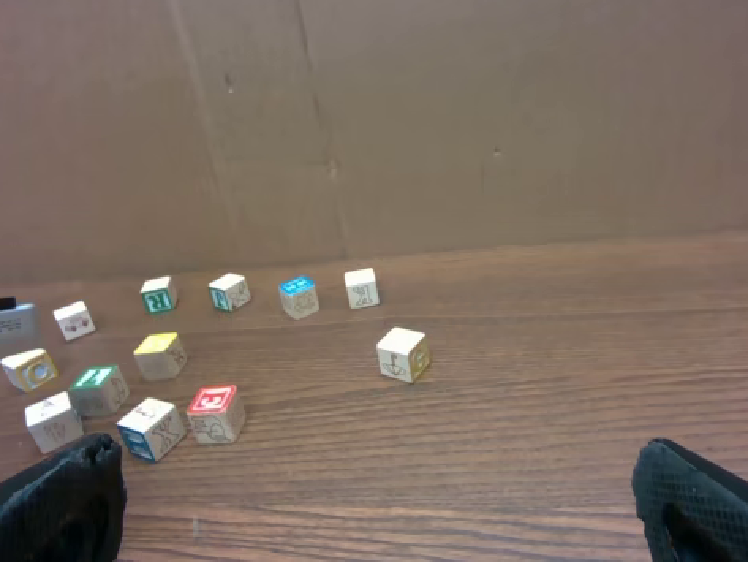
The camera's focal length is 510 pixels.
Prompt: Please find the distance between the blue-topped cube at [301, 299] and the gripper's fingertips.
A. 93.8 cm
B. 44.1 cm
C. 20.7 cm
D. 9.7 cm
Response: B. 44.1 cm

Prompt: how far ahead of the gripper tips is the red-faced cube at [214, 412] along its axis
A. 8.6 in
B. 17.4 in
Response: A. 8.6 in

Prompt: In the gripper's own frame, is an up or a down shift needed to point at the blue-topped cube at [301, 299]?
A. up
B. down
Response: B. down

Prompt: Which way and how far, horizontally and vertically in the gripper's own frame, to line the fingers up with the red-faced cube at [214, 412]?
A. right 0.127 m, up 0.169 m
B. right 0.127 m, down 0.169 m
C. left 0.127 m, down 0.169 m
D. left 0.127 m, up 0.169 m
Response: C. left 0.127 m, down 0.169 m

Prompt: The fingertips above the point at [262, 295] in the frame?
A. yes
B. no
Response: B. no

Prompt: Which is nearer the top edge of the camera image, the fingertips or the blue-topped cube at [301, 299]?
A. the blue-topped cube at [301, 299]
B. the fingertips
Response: A. the blue-topped cube at [301, 299]

